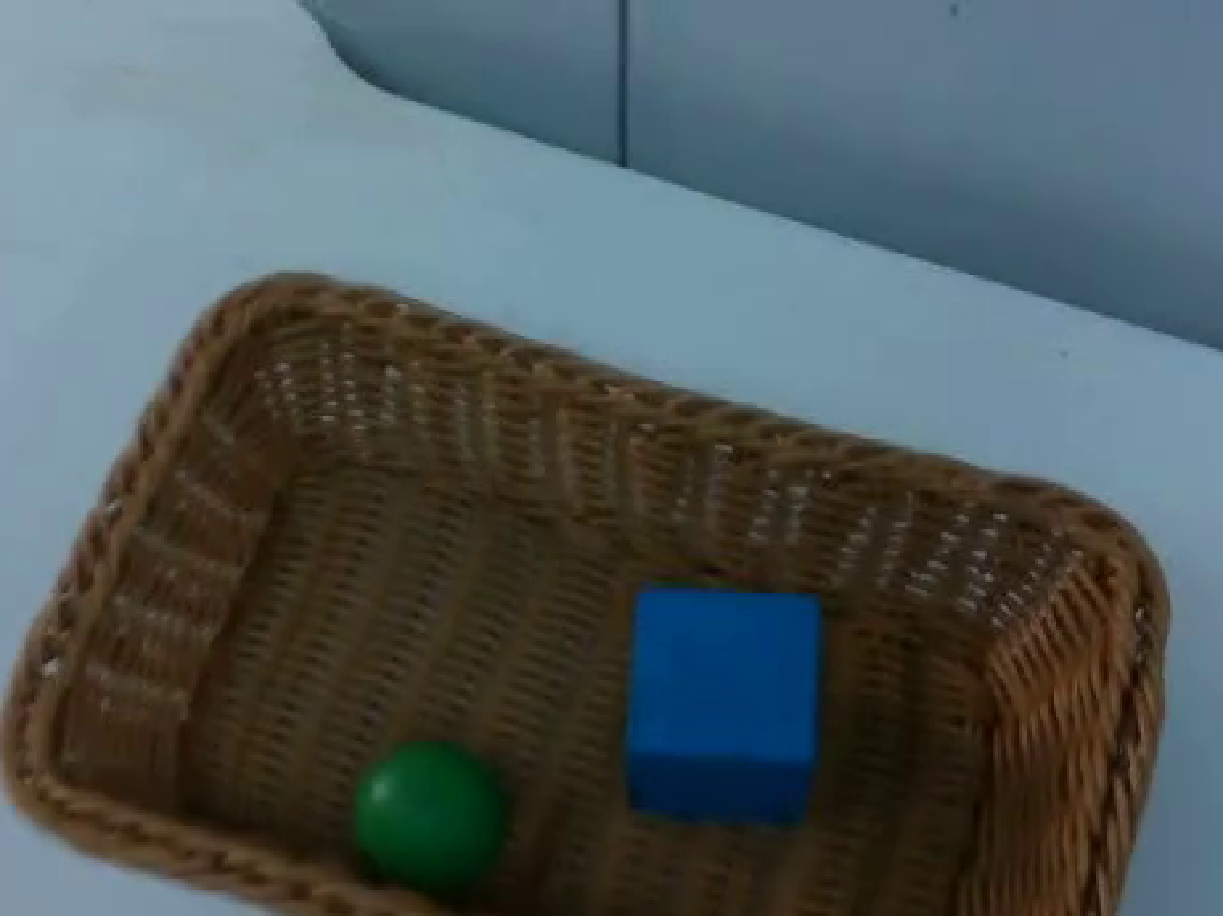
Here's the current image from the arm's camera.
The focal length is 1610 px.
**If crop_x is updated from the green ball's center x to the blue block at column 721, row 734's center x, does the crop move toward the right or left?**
Right.

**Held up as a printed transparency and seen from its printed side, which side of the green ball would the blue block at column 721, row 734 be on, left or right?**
Right.

